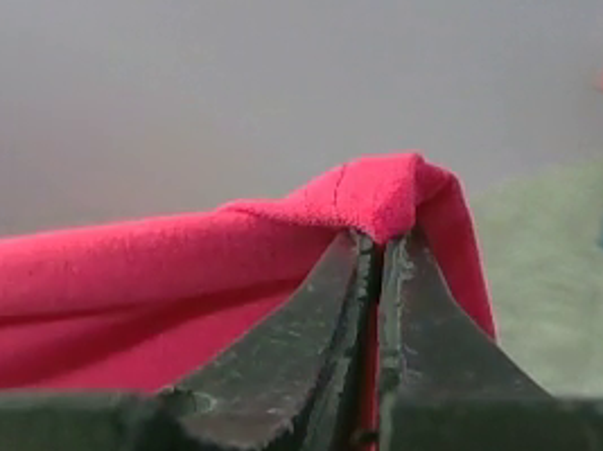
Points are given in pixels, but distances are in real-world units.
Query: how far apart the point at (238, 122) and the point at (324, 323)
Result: 86.7cm.
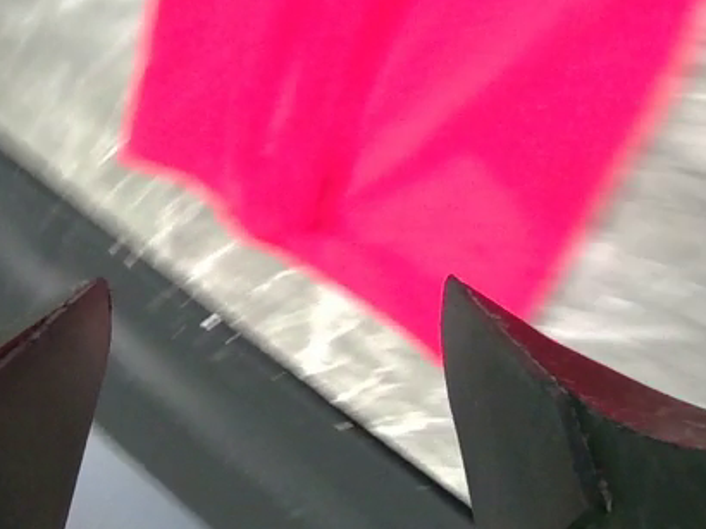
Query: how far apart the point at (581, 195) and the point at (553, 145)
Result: 1.9cm.
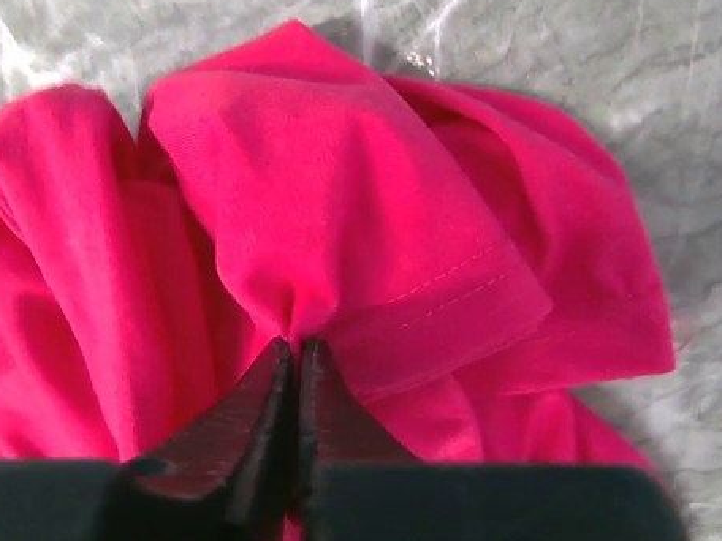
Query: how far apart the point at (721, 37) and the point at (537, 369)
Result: 9.0cm.
